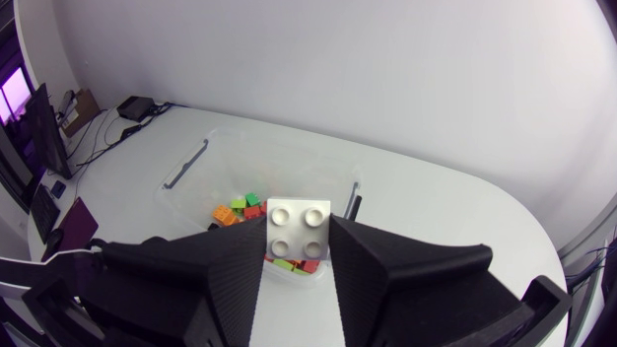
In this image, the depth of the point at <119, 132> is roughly 72.3 cm.
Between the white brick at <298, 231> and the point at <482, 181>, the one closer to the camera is the white brick at <298, 231>.
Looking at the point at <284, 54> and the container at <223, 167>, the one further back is the point at <284, 54>.
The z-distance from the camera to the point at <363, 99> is 51.9 cm.
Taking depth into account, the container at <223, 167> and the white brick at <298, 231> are 36.8 cm apart.
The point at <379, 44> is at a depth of 40.0 cm.
